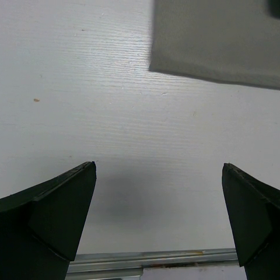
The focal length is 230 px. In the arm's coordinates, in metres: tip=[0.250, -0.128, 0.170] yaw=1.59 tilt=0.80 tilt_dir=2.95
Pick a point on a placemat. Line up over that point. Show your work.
Placemat: at (258, 47)
Where the gripper would land: (138, 141)
Error right in the picture ≈ 0.158 m
Error up in the picture ≈ 0.124 m
Picture right, in the arm's axes = (cos(yaw), sin(yaw)) = (cos(1.59), sin(1.59)) = (-0.019, 1.000)
Picture up, in the arm's axes = (-sin(yaw), cos(yaw)) = (-1.000, -0.019)
Move = error right × picture right + error up × picture up = 0.158 × (-0.019, 1.000) + 0.124 × (-1.000, -0.019) = (-0.127, 0.156) m
New position = tip + move = (0.250, -0.128) + (-0.127, 0.156) = (0.123, 0.028) m
Length of the move = √((-0.127)² + 0.156²) = 0.201 m
Lined up already (within 0.02 m)? 0.201 ≥ 0.02, so no
